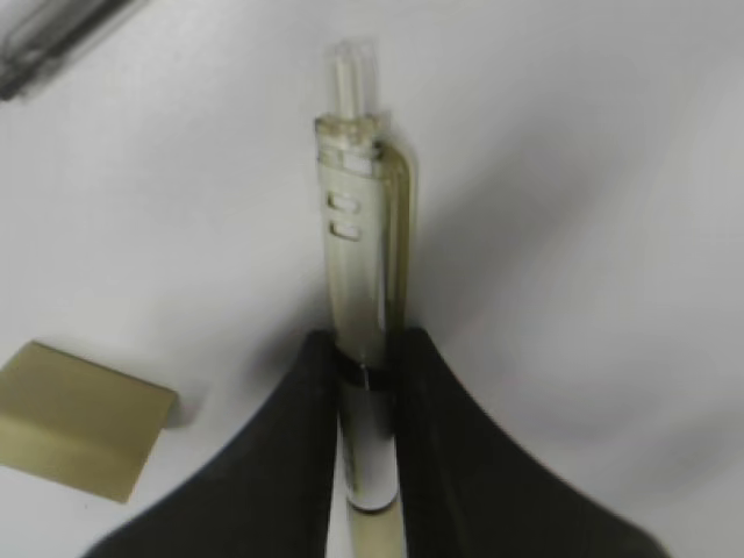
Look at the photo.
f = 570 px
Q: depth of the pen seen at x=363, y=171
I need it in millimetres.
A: Looks like 96 millimetres.
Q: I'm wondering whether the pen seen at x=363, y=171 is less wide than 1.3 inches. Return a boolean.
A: True
